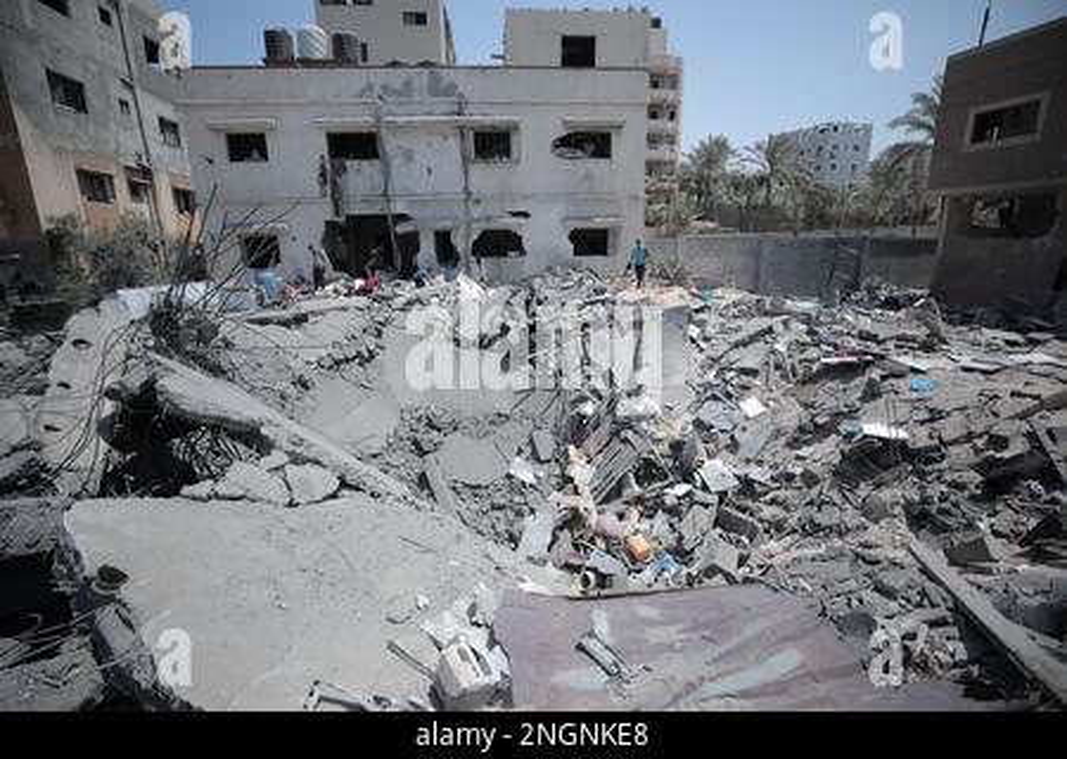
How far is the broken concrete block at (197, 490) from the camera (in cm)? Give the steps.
Endpoints: (179, 495), (215, 488)
Actual span ≈ 28.6 cm
Span in pixels = √((215 − 179)² + (495 − 488)²) = 37 px
Focal length ≈ 530 px
Distance from the camera = focal length × actual span / span in pixels = 530 × 28.6 / 37 = 409.7 cm
